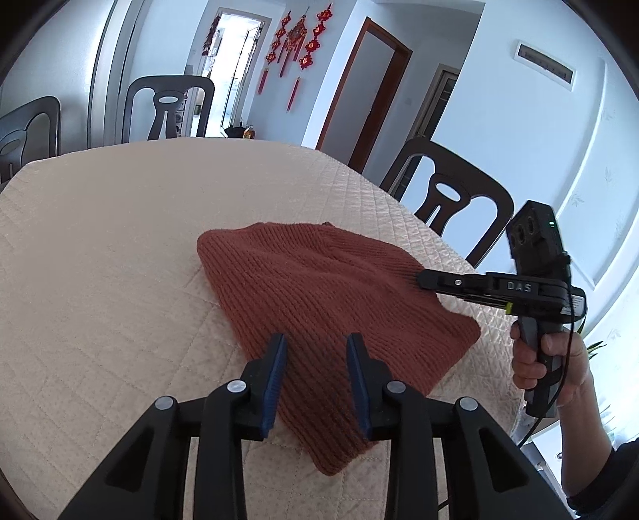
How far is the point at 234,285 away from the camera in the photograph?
16.3cm

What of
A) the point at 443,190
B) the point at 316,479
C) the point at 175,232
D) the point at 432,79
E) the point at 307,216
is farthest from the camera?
the point at 432,79

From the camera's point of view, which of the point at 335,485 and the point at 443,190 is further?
the point at 443,190

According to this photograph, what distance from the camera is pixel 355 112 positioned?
2.503 meters

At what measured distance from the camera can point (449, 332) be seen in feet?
0.562

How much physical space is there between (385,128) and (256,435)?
343.6 cm

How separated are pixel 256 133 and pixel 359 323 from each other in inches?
132.39

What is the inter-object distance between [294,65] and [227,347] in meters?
3.059

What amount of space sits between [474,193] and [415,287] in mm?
564

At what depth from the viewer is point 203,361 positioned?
0.146 m

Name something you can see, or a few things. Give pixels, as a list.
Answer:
- rust-red ribbed knit garment [320,304]
- beige quilted table cover [100,260]

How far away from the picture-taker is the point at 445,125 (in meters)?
1.199

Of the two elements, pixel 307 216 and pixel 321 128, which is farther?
pixel 321 128

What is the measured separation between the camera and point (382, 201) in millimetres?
481

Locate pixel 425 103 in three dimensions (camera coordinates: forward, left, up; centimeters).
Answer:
(224.3, -133.9, 207.7)

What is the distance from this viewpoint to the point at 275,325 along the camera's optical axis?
14.2 cm

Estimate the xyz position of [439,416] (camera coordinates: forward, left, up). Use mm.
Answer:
(68, -43, -49)

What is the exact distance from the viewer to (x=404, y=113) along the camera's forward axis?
248.2cm
